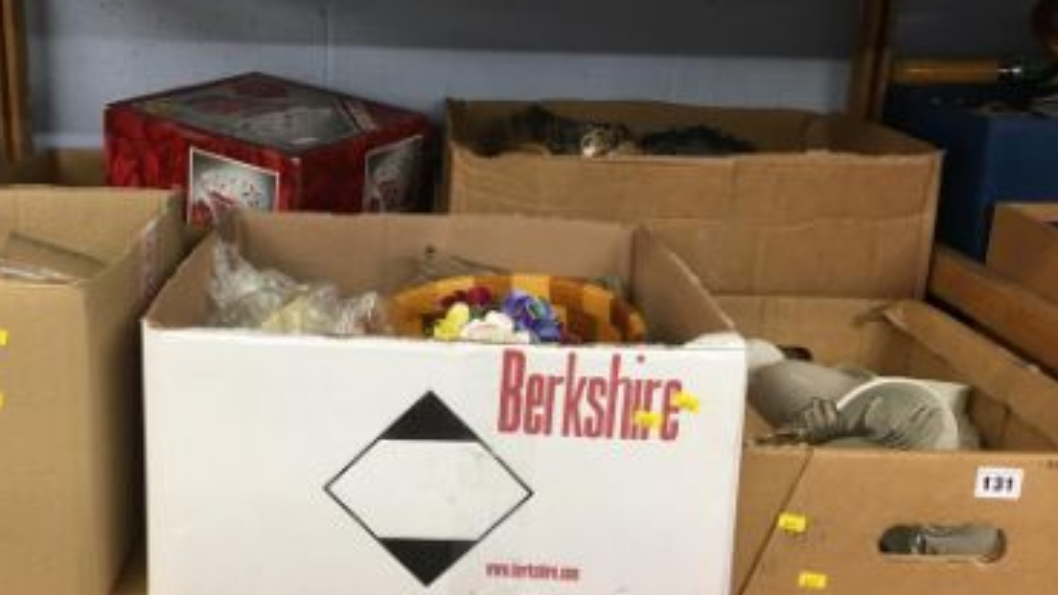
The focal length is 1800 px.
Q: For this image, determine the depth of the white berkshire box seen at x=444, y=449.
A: 118.6cm.
